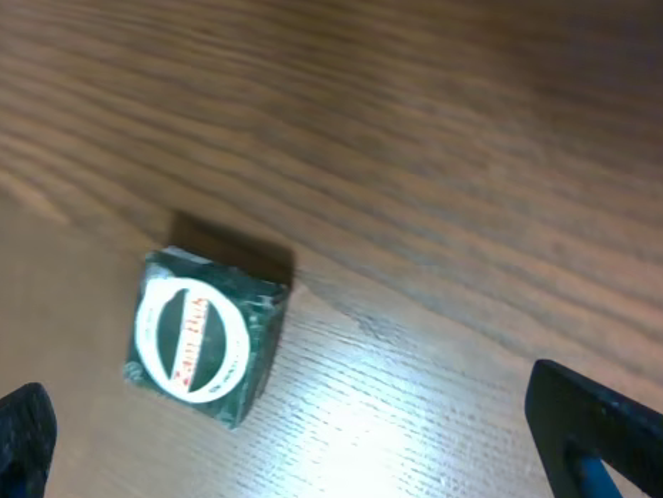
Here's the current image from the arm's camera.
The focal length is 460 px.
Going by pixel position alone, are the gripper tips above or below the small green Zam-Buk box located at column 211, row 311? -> In the shot, the gripper tips are below the small green Zam-Buk box located at column 211, row 311.
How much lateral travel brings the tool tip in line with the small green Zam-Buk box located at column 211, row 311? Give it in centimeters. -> Estimate: 2.8 cm to the left.
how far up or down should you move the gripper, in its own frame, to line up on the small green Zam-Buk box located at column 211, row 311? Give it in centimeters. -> Go 3.5 cm down.
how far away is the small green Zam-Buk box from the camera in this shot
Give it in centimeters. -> Approximately 19.5 cm.
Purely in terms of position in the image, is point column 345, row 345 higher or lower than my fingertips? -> In the image, point column 345, row 345 appears higher than the fingertips.
